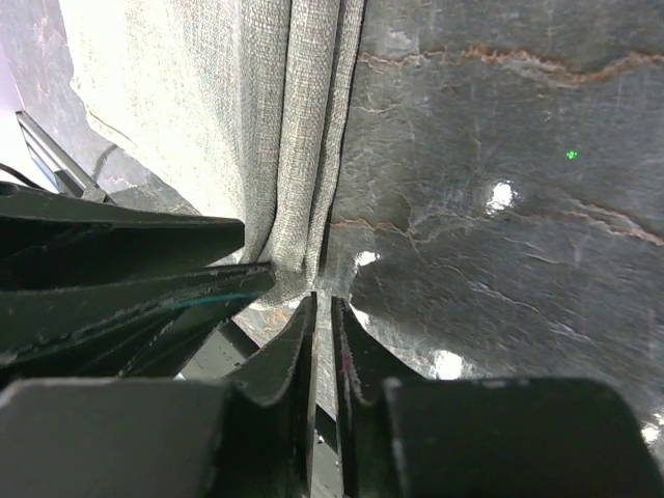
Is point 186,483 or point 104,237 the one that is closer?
point 186,483

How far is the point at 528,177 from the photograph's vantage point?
0.089m

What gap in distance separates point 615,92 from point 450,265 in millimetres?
55

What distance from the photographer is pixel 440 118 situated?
0.099 meters

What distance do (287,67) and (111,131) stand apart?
0.208 metres

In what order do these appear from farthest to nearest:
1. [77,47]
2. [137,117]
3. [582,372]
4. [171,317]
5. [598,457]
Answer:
[77,47] > [137,117] > [171,317] > [582,372] > [598,457]

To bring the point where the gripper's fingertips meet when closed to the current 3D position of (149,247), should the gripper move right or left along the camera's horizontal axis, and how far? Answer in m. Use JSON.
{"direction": "left", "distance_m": 0.061}

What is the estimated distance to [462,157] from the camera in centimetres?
9.9

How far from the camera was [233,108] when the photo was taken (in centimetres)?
14.6

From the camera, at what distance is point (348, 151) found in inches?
4.98

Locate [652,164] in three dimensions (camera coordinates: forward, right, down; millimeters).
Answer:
(72, 58, -15)

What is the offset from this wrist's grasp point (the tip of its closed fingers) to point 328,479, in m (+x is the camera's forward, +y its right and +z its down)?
(0.070, 0.001, 0.104)

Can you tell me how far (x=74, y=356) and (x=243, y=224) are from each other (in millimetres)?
76

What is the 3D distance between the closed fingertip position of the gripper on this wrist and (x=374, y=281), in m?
0.022

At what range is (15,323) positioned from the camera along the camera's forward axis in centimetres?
8.9

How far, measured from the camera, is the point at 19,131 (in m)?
0.618

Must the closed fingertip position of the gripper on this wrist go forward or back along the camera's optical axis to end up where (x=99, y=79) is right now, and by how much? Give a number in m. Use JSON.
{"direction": "forward", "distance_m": 0.107}

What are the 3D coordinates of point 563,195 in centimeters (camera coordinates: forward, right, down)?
(8.5, 4.9, -1.1)

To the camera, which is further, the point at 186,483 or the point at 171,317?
the point at 171,317

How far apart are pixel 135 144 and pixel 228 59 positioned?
14.2cm

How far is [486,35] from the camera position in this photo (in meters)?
0.085

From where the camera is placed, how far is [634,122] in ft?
0.236

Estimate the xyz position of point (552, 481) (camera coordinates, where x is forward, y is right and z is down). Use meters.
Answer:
(0.030, 0.016, 0.017)

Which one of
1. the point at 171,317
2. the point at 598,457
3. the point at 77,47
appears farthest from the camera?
the point at 77,47

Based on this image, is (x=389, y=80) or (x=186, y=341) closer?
(x=389, y=80)

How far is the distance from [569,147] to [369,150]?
5.4cm

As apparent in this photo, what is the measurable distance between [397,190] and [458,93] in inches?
1.25
